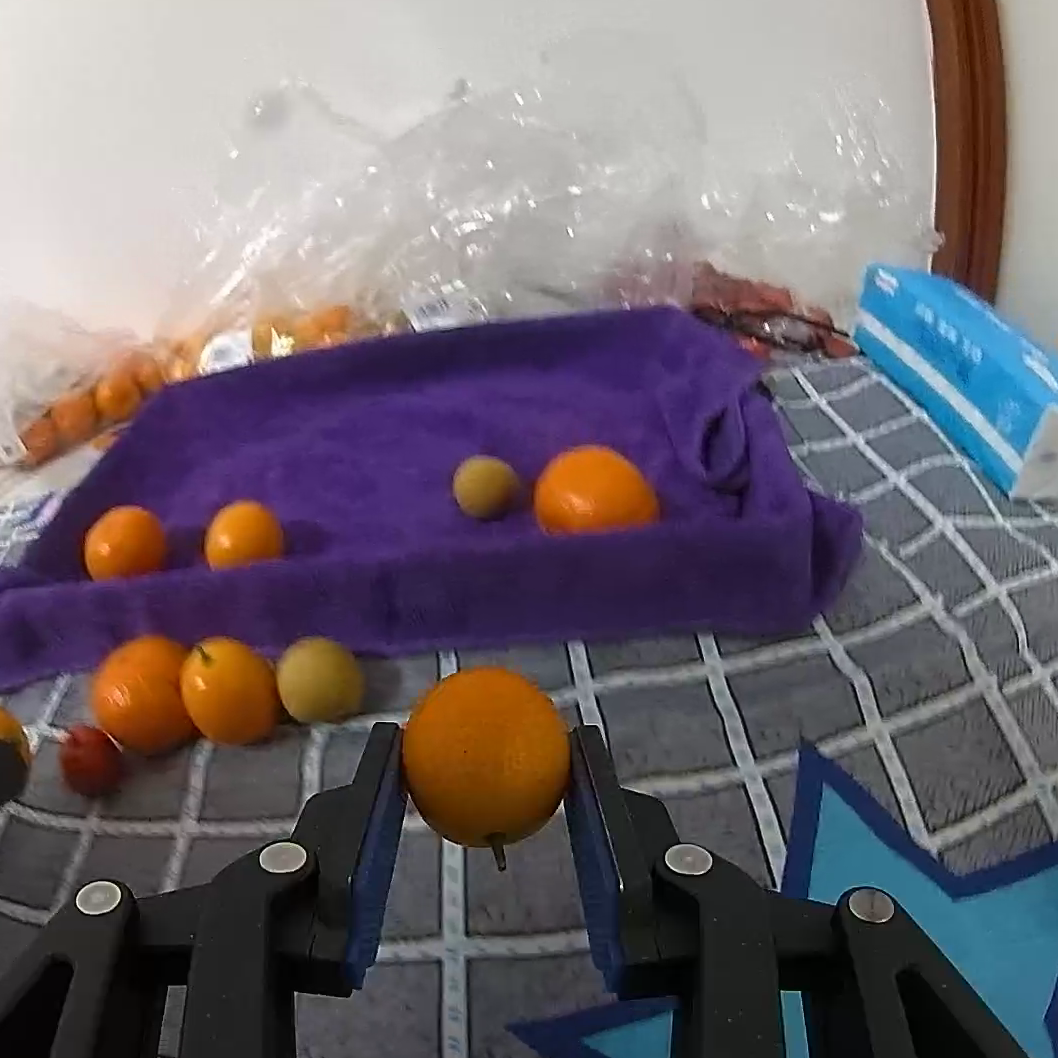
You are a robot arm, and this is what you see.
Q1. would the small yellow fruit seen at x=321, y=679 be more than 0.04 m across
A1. No.

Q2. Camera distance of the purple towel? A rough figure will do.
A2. 0.31 m.

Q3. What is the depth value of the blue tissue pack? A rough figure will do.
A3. 0.20 m.

